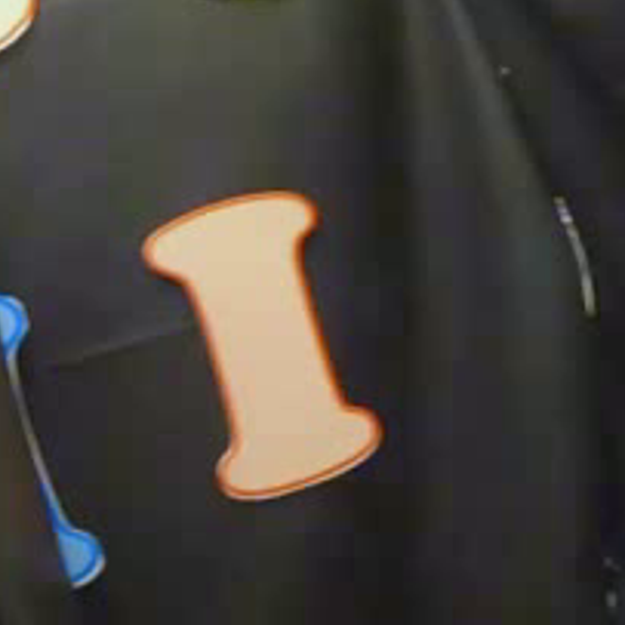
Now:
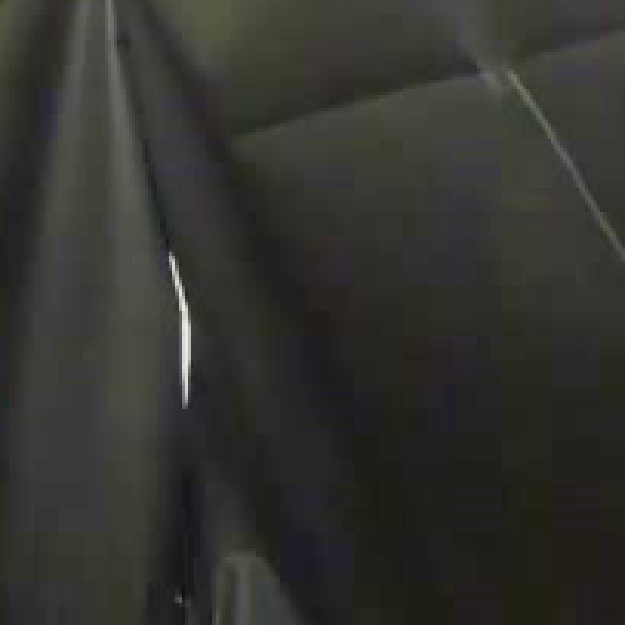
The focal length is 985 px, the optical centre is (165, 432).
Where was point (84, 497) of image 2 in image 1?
[503, 467]
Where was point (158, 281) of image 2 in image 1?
[551, 234]
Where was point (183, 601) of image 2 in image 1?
[612, 564]
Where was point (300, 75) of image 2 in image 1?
out of view
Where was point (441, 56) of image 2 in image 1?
out of view
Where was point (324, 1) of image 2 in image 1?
out of view
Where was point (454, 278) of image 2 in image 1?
out of view
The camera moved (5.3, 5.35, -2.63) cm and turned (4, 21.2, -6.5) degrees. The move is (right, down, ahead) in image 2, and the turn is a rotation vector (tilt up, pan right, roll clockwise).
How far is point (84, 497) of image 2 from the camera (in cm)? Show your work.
Match in image 1: (503, 467)
Lens distortion: too large to triangulate
Depth by eye ~ 104.2 cm
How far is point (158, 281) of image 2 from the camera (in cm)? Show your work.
Match in image 1: (551, 234)
Lens distortion: too large to triangulate
Depth by eye ~ 102.5 cm
